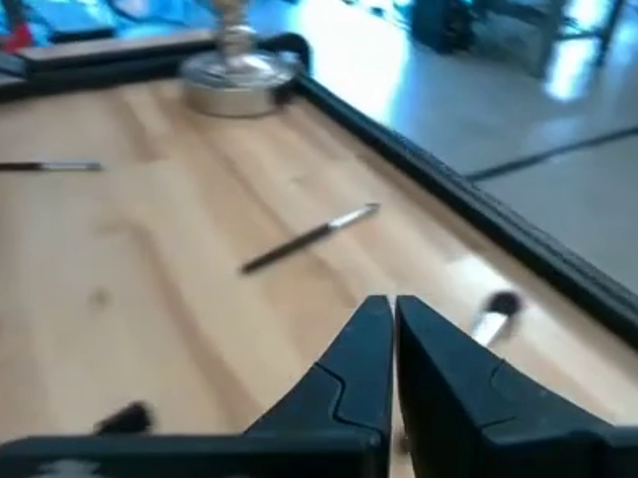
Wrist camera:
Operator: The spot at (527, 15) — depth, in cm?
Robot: The spot at (527, 15) is at a depth of 316.4 cm.
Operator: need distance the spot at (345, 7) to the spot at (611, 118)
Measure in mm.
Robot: Measured in 3D, the distance from the spot at (345, 7) to the spot at (611, 118) is 2363 mm.
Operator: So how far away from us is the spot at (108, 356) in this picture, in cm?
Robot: The spot at (108, 356) has a depth from the camera of 31.7 cm.
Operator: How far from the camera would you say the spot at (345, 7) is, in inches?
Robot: The depth of the spot at (345, 7) is 164.4 in.
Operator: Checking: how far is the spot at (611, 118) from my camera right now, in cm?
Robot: The spot at (611, 118) lies at roughly 261.3 cm from the camera.
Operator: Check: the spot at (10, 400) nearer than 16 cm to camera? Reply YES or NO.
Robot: NO
